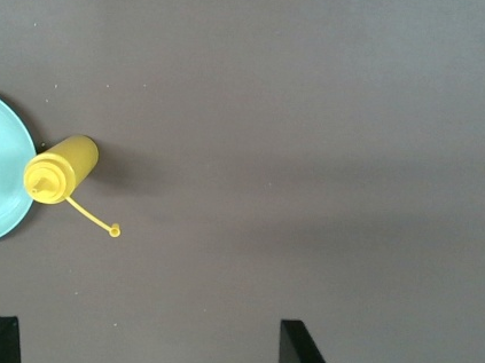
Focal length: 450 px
### Along the approach axis only, how far from the fingertips to the yellow squeeze bottle @ (x=54, y=174)? (Unit: centimeters) Reply in plain English.
About 23.0 cm, forward only.

### distance left right from fingers to the yellow squeeze bottle @ (x=54, y=174)? (Unit: centimeters) Reply in plain English.
It comes to 9.9 cm left.

### image from the wrist: is it up or down to get on the yellow squeeze bottle @ (x=54, y=174)
Reply in plain English.
Up in the wrist-cam view.

